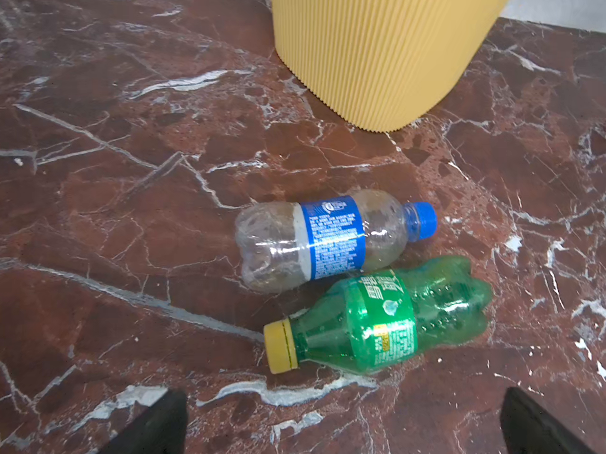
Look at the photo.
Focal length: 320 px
**How should the gripper move sideways to get away from the yellow ribbed bin at x=384, y=14: to the left or to the right?**
Left.

**is the green bottle at x=387, y=314 sitting to the right of the fingers?**
Yes.

**Advancing 100 mm: do the gripper fingertips stop short of the yellow ribbed bin at x=384, y=14?**
Yes.

**Relative to where the green bottle at x=387, y=314 is in the frame, is the yellow ribbed bin at x=384, y=14 up or down?**
Up.

